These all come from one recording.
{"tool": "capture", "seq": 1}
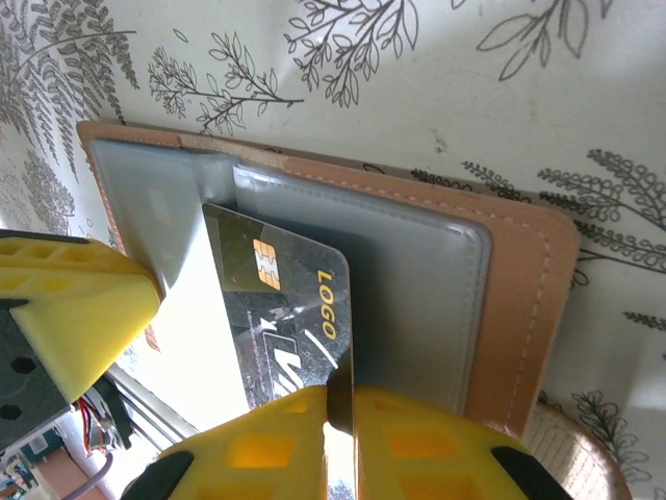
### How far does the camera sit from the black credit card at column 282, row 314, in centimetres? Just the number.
10

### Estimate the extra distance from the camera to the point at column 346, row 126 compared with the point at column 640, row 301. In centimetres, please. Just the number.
2

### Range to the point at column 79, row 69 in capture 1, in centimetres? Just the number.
14

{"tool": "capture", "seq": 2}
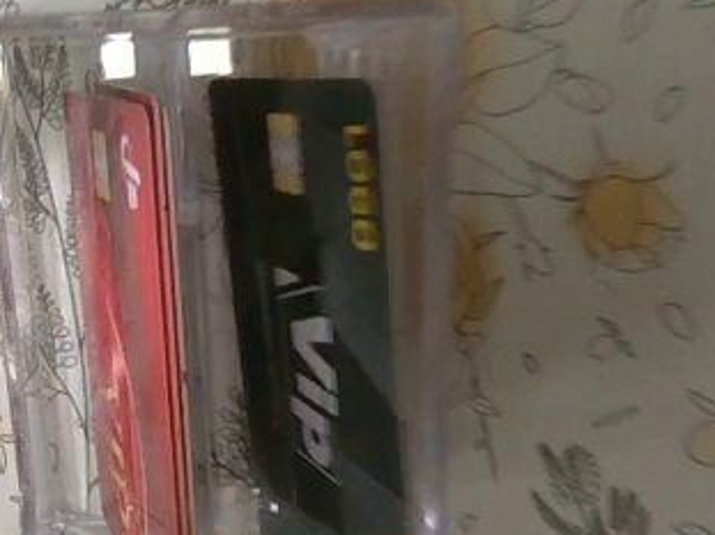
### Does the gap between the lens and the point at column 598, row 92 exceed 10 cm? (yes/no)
Yes.

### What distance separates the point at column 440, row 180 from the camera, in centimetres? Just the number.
16

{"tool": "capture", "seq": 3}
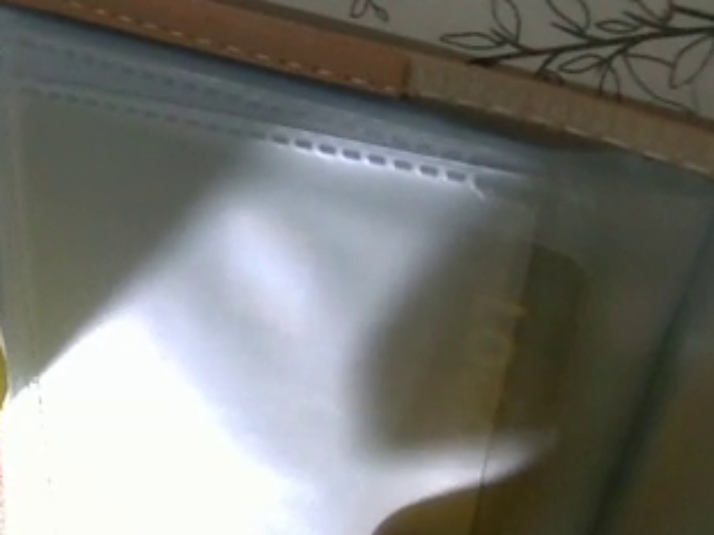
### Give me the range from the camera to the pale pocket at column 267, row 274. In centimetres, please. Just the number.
9

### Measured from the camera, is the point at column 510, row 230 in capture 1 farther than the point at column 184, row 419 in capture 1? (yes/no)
No.

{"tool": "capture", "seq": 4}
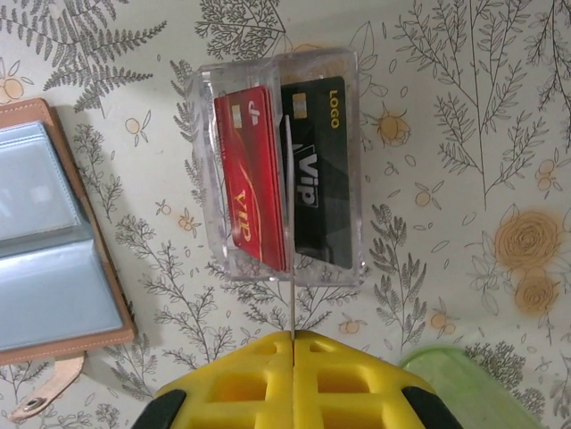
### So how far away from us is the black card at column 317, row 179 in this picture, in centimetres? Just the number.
16

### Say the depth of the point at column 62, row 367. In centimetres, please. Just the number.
24

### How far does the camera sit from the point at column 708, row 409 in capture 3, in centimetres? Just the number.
8

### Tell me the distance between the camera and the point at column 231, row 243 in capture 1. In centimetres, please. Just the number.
11

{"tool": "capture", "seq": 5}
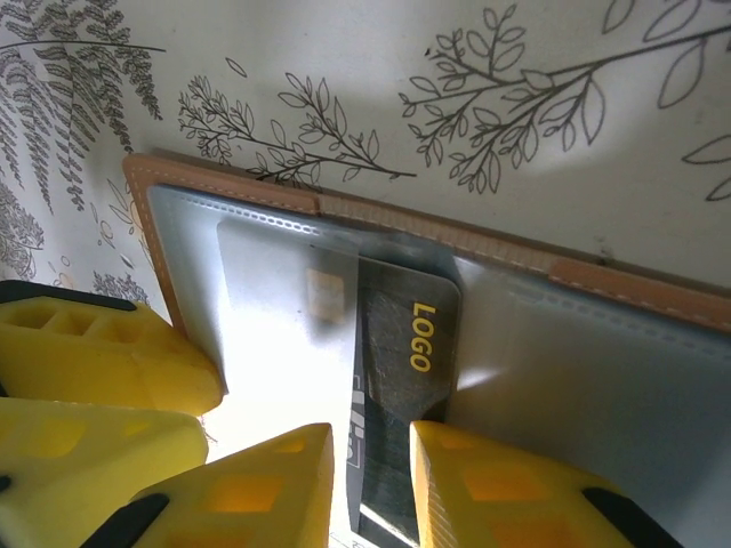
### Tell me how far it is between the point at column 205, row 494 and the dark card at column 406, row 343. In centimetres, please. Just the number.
4

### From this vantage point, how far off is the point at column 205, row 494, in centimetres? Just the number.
6

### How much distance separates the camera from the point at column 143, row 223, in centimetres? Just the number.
12

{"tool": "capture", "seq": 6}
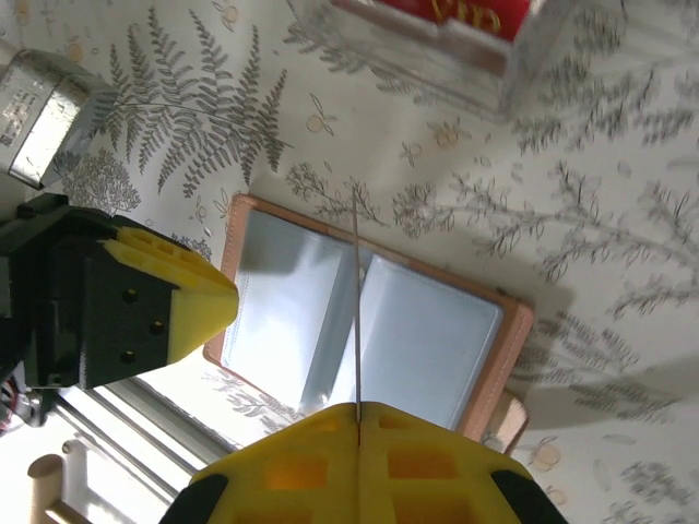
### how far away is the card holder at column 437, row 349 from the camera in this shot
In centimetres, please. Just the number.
19

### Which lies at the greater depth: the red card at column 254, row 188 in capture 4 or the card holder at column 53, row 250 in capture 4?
card holder

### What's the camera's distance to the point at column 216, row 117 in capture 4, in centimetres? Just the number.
19

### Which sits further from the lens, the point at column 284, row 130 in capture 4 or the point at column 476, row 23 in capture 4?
point at column 476, row 23 in capture 4

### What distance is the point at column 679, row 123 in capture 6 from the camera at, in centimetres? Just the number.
15

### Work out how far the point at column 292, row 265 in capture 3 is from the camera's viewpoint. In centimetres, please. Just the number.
9

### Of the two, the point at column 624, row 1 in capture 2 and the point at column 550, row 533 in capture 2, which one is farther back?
point at column 550, row 533 in capture 2

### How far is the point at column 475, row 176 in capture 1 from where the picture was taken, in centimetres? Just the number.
7

